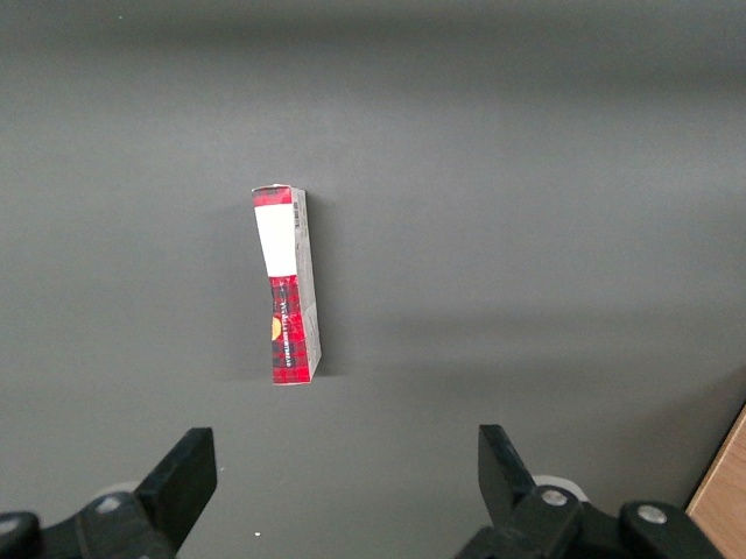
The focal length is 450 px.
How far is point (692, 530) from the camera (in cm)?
8.9
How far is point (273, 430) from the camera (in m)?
0.572
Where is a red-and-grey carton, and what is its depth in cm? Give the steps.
Position in the image: (288, 285)
Opposite edges: (277, 184), (300, 383)
Apparent size = sqrt((300 - 277)^2 + (383 - 184)^2) = 200 px
True size: about 21.6 cm
Depth = focal length * true size / apparent size = 450 * 21.6 / 200 = 48.6 cm
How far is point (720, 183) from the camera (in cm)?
51.3
